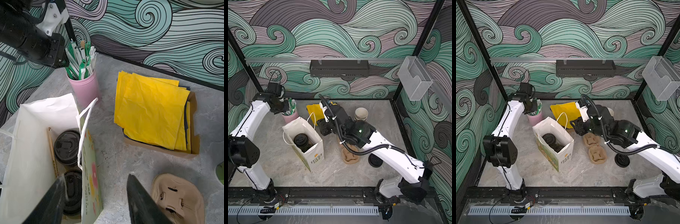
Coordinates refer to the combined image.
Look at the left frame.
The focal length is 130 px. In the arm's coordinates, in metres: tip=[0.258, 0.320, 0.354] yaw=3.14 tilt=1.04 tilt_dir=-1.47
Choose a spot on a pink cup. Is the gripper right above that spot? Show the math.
Pink cup: at (84, 87)
Going straight down, the gripper lands at: (114, 192)
Gap right in the picture ≈ -0.070 m
Gap up in the picture ≈ 0.298 m
Picture right, in the arm's axes = (cos(yaw), sin(yaw)) = (cos(3.14), sin(3.14)) = (-1.000, 0.002)
Picture up, in the arm's axes = (-sin(yaw), cos(yaw)) = (-0.002, -1.000)
Move = gap right * picture right + gap up * picture up = -0.070 * (-1.000, 0.002) + 0.298 * (-0.002, -1.000) = (0.069, -0.298) m
New position = tip + move = (0.258, 0.320) + (0.069, -0.298) = (0.327, 0.022) m
Length of the move = sqrt(0.069^2 + (-0.298)^2) = 0.306 m
Lined up (within 0.02 m)? 0.306 >= 0.02, so no
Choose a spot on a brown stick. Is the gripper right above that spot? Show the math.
Brown stick: at (52, 153)
Going straight down, the gripper lands at: (114, 192)
Gap right in the picture ≈ -0.153 m
Gap up in the picture ≈ 0.086 m
Picture right, in the arm's axes = (cos(yaw), sin(yaw)) = (cos(3.14), sin(3.14)) = (-1.000, 0.002)
Picture up, in the arm's axes = (-sin(yaw), cos(yaw)) = (-0.002, -1.000)
Move = gap right * picture right + gap up * picture up = -0.153 * (-1.000, 0.002) + 0.086 * (-0.002, -1.000) = (0.153, -0.086) m
New position = tip + move = (0.258, 0.320) + (0.153, -0.086) = (0.411, 0.234) m
Length of the move = sqrt(0.153^2 + (-0.086)^2) = 0.176 m
Lined up (within 0.02 m)? 0.176 >= 0.02, so no
